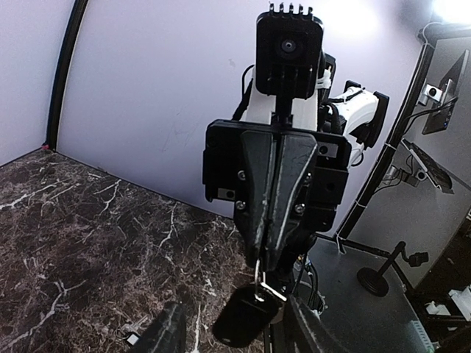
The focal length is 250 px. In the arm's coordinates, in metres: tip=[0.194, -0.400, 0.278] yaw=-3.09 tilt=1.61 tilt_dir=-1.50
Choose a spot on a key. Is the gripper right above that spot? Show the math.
Key: pixel (246, 314)
Where the gripper would land: (227, 324)
Offset right in the image ≈ 0.006 m
Offset up in the image ≈ 0.003 m
Image right, in the arm's axes = (cos(yaw), sin(yaw)) = (cos(-3.09), sin(-3.09)) = (-0.999, -0.052)
Image up, in the arm's axes = (-sin(yaw), cos(yaw)) = (0.052, -0.999)
Move = offset right · image right + offset up · image up = 0.006 · (-0.999, -0.052) + 0.003 · (0.052, -0.999) = (-0.006, -0.003) m
Target = tip + move = (0.194, -0.400) + (-0.006, -0.003) = (0.188, -0.403) m
Length of the move = √((-0.006)² + (-0.003)²) = 0.007 m
Lined up (within 0.02 m)? 0.007 < 0.02, so yes
